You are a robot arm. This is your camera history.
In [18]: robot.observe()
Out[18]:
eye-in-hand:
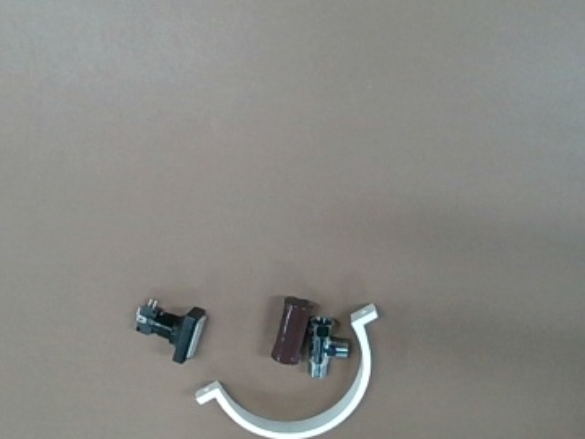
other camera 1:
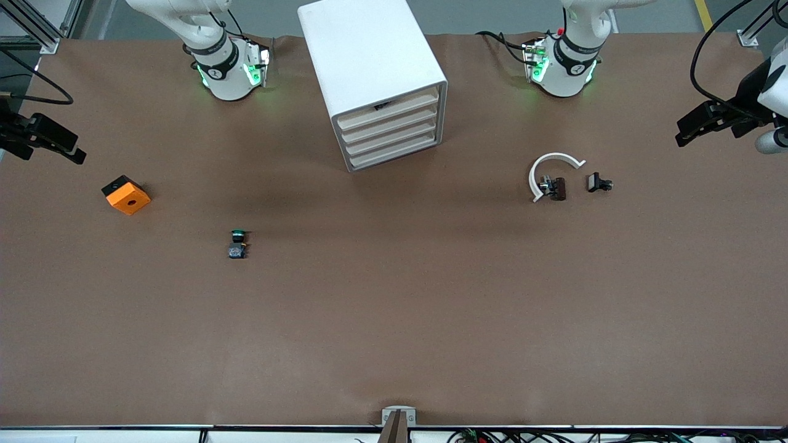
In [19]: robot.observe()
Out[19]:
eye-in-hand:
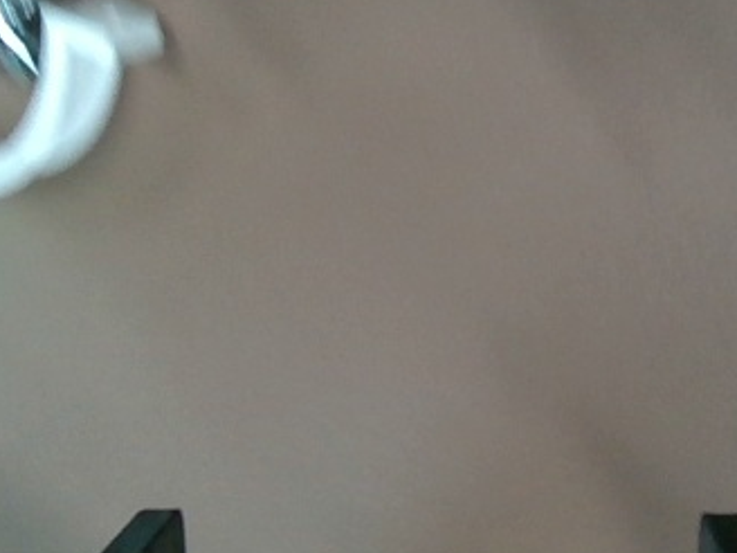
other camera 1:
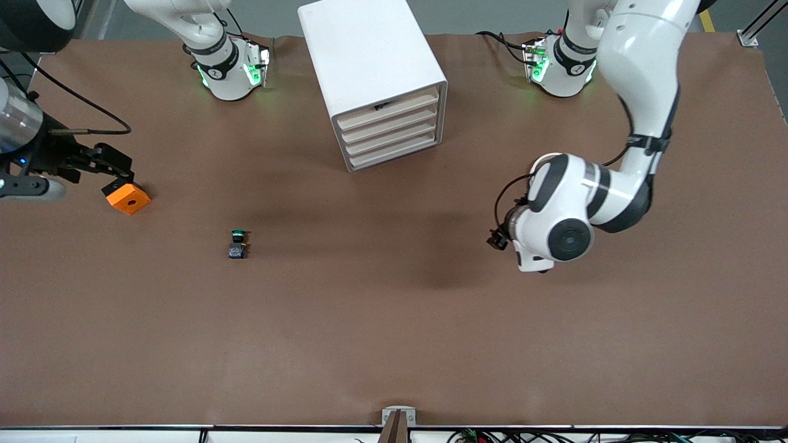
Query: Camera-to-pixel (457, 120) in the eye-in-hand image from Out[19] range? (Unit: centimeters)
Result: 25.3 centimeters
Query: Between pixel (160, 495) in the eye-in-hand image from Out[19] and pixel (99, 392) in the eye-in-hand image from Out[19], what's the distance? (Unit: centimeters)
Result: 5.6 centimeters
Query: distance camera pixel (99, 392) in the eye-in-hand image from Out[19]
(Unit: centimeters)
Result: 40.1 centimeters
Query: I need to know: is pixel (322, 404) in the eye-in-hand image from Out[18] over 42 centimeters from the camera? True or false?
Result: true
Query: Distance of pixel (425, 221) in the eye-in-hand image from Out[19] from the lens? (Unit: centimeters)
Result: 27.5 centimeters
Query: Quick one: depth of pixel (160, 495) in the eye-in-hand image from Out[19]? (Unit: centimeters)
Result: 41.8 centimeters
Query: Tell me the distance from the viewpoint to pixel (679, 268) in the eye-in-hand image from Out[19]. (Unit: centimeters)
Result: 24.0 centimeters
